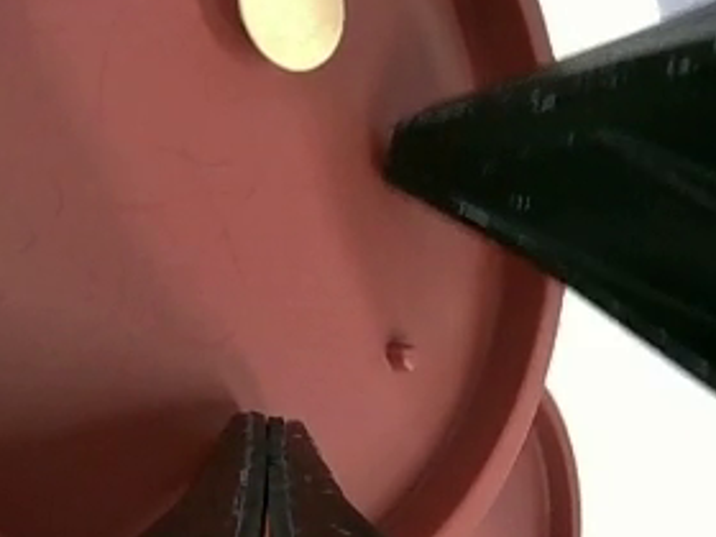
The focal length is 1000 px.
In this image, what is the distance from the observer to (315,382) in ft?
0.52

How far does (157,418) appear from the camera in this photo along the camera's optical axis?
5.38 inches

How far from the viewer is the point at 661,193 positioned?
152 mm

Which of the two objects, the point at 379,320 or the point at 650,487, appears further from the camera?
the point at 650,487

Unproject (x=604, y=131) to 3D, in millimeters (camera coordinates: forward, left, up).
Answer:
(152, -36, 20)

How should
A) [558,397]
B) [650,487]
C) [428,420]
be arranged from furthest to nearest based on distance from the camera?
[650,487], [558,397], [428,420]

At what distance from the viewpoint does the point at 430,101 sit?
183 mm

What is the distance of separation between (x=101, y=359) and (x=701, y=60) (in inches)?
3.59

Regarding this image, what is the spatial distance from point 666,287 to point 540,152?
29 mm

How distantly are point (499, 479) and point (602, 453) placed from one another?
1.183ft

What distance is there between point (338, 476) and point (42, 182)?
6.7 centimetres

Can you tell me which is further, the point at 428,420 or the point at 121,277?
the point at 428,420

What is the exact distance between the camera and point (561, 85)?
0.501 ft

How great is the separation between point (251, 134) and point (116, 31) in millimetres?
26

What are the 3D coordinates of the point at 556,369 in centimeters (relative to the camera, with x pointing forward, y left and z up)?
(49.0, -9.5, -4.9)

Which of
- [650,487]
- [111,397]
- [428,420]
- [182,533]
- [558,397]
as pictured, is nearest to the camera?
[182,533]

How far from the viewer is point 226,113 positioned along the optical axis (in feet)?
0.48

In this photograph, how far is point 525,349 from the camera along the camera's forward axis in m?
0.19

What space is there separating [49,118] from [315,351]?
5.6 cm

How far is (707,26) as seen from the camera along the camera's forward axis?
0.478 ft

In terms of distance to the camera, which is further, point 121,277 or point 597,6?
point 597,6

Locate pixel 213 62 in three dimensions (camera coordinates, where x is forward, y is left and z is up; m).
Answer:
(0.146, 0.021, 0.030)

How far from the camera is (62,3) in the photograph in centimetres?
12.9
